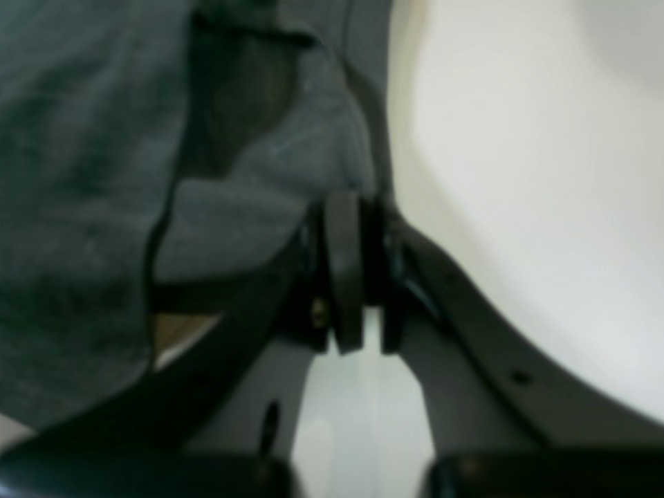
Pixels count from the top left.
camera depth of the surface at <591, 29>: 5.9 inches
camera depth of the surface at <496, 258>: 5.9 inches
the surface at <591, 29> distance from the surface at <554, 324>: 4.9 inches
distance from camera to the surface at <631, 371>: 5.5 inches
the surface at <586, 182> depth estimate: 5.7 inches
